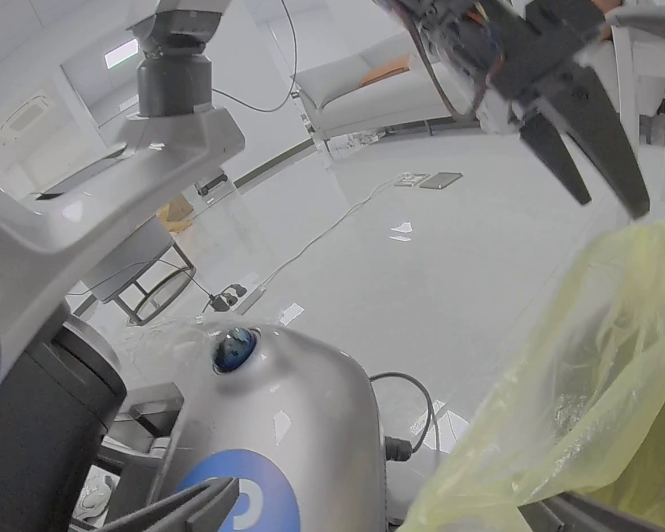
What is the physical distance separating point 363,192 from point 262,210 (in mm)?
830

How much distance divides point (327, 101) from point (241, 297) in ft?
6.83

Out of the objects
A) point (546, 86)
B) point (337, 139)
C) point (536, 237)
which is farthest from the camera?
point (337, 139)

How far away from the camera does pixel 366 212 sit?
3.657 ft

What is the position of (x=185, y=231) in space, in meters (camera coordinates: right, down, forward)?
(-1.519, -0.393, 2.971)

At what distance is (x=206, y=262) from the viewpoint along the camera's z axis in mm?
1578

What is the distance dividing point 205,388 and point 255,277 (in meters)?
0.87

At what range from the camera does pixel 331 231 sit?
3.590 feet

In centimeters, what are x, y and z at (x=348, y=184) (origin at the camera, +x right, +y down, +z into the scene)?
(7.8, -42.8, 155.0)

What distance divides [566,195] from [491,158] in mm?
485

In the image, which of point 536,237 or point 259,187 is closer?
point 536,237

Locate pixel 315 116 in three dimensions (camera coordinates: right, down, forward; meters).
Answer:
(-0.164, -1.289, 2.494)

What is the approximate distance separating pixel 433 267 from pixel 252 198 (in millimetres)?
2078

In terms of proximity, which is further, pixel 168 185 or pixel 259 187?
pixel 259 187

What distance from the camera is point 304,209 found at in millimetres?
1508

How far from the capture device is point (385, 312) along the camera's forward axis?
608 millimetres

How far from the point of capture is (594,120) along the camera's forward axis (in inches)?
3.67

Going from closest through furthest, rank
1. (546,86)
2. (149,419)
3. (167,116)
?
1. (546,86)
2. (167,116)
3. (149,419)

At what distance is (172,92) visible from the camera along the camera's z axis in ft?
0.90

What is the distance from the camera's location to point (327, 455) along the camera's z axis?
152 mm

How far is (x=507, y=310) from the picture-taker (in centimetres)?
46.3

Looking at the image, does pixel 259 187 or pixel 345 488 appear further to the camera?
pixel 259 187

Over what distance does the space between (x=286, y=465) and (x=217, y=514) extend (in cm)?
9.6
